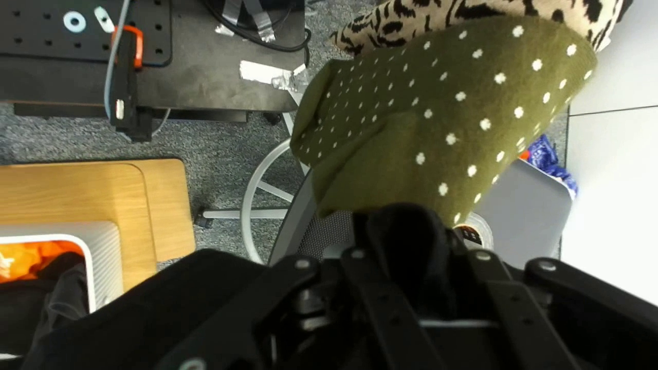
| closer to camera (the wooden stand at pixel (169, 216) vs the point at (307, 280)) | The point at (307, 280) |
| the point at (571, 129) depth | 1610 mm |
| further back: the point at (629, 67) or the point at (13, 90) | The point at (629, 67) |
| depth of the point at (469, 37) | 163 mm |
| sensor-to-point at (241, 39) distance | 442 mm |
